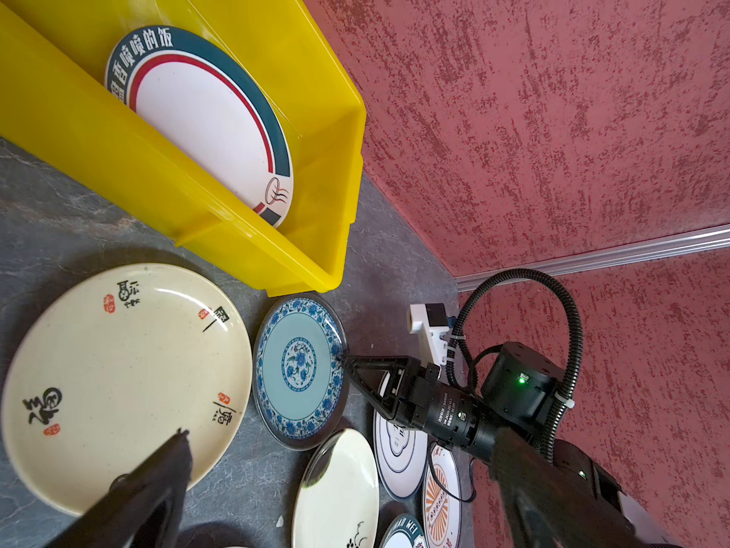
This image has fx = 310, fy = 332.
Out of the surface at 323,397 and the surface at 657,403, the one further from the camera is the surface at 657,403.
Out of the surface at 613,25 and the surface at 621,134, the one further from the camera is the surface at 621,134.
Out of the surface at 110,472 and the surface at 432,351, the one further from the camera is the surface at 432,351.
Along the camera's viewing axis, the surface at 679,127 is 49.4 cm out.
